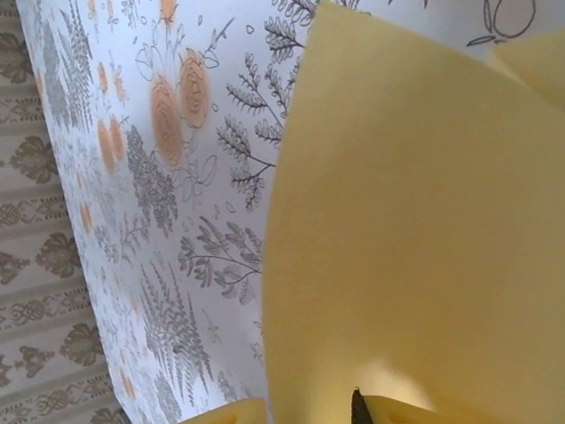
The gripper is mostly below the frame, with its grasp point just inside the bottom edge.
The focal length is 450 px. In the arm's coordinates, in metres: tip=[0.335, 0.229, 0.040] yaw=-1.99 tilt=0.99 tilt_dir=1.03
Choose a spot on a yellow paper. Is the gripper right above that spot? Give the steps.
Yellow paper: at (466, 246)
Where the gripper would land: (385, 382)
Error right in the image ≈ 0.016 m
Error up in the image ≈ 0.038 m
Image right, in the arm's axes = (cos(yaw), sin(yaw)) = (cos(-1.99), sin(-1.99)) = (-0.407, -0.913)
Image up, in the arm's axes = (-sin(yaw), cos(yaw)) = (0.913, -0.407)
Move = error right × image right + error up × image up = 0.016 × (-0.407, -0.913) + 0.038 × (0.913, -0.407) = (0.028, -0.030) m
Target = tip + move = (0.335, 0.229) + (0.028, -0.030) = (0.363, 0.199) m
Distance to move = √(0.028² + (-0.030)²) = 0.041 m
Lined up (within 0.02 m)? 0.041 ≥ 0.02, so no
